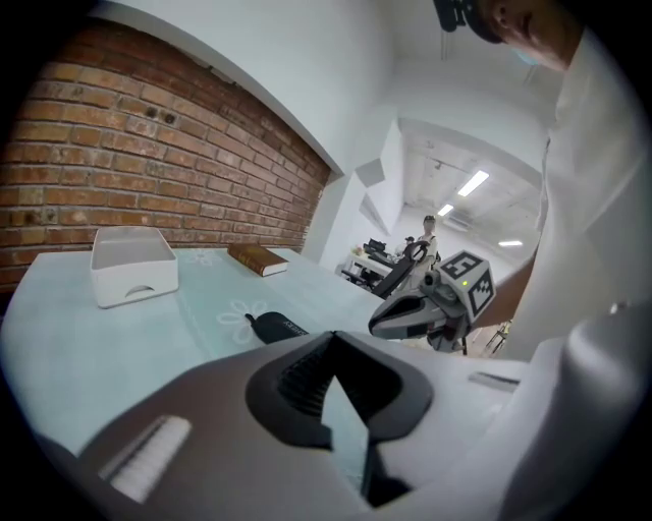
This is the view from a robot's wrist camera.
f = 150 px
the spot at 428,164 distance from lens: 266 centimetres
depth reading for the spot at 413,263: 87 centimetres
depth separation the spot at 270,321 to the spot at 321,126: 39 centimetres
